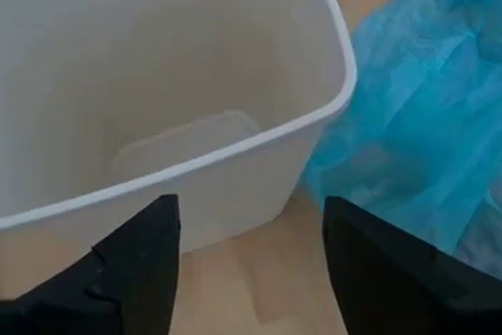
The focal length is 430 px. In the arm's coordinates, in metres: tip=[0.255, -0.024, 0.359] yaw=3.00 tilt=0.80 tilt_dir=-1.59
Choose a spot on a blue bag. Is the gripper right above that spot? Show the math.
Blue bag: pixel (462, 122)
Where the gripper would land: (260, 311)
Gap right in the image ≈ 0.151 m
Gap up in the image ≈ 0.114 m
Image right, in the arm's axes = (cos(yaw), sin(yaw)) = (cos(3.00), sin(3.00)) = (-0.990, 0.141)
Image up, in the arm's axes = (-sin(yaw), cos(yaw)) = (-0.141, -0.990)
Move = gap right × image right + gap up × image up = 0.151 × (-0.990, 0.141) + 0.114 × (-0.141, -0.990) = (-0.166, -0.092) m
Target = tip + move = (0.255, -0.024) + (-0.166, -0.092) = (0.089, -0.116) m
Length of the move = √((-0.166)² + (-0.092)²) = 0.190 m
Lined up (within 0.02 m)? 0.190 ≥ 0.02, so no
